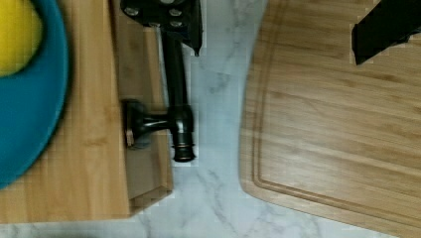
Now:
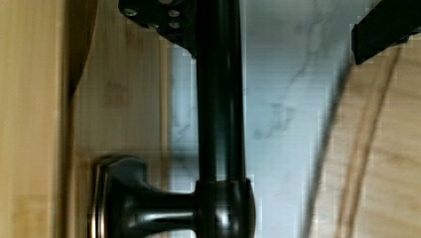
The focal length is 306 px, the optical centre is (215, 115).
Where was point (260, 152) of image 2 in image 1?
[213, 100]
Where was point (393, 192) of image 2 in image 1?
[279, 111]
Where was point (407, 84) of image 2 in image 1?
[282, 55]
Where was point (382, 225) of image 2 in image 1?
[274, 128]
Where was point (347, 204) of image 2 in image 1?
[256, 120]
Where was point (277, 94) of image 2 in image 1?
[220, 68]
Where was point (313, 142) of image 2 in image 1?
[240, 92]
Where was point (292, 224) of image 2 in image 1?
[233, 136]
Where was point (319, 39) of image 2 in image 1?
[239, 35]
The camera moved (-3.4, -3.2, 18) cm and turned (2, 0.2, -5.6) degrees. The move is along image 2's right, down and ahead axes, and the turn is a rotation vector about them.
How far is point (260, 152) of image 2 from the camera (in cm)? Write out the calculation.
In image 1: (213, 100)
Lens distortion: small
Without the rotation = (213, 100) rotated by (-2, -0.2, 5.6) degrees = (213, 111)
Shift in x = 213 - 260 = -47 px
Pixels from centre = 213 - 215 = -2 px
Depth = (focal length × move right - pixels from centre × move ahead) / shift = (306 × (-3.4) - (-2) × 18) / (-47) = (-1040.4 - (-36)) / (-47) = -1004.4 / (-47) = 21.4 cm
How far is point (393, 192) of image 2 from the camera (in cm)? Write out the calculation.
In image 1: (279, 111)
Lens distortion: small
Without the rotation = (279, 111) rotated by (-2, -0.2, 5.6) degrees = (277, 128)
Shift in x = 277 - 393 = -116 px
Pixels from centre = 277 - 215 = 62 px
Depth = (focal length × move right - pixels from centre × move ahead) / shift = (306 × (-3.4) - 62 × 18) / (-116) = (-1040.4 - 1116) / (-116) = -2156.4 / (-116) = 18.6 cm
